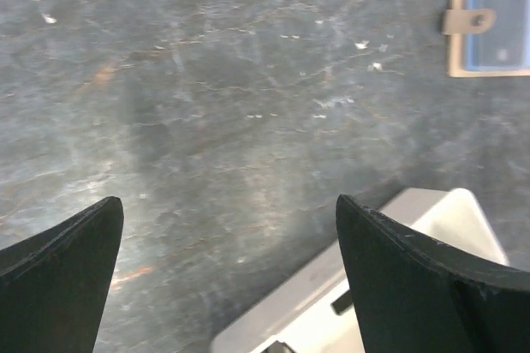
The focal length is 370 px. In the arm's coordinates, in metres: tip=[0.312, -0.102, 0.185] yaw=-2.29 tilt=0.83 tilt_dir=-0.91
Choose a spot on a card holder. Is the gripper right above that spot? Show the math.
Card holder: at (518, 14)
Where the gripper would land: (187, 165)
Gap right in the image ≈ 0.336 m
Gap up in the image ≈ 0.146 m
Image right, in the arm's axes = (cos(yaw), sin(yaw)) = (cos(-2.29), sin(-2.29)) = (-0.659, -0.752)
Image up, in the arm's axes = (-sin(yaw), cos(yaw)) = (0.752, -0.659)
Move = gap right · image right + gap up · image up = 0.336 · (-0.659, -0.752) + 0.146 · (0.752, -0.659) = (-0.112, -0.349) m
New position = tip + move = (0.312, -0.102) + (-0.112, -0.349) = (0.200, -0.451) m
Distance to move = √((-0.112)² + (-0.349)²) = 0.367 m
Lined up (within 0.02 m)? 0.367 ≥ 0.02, so no
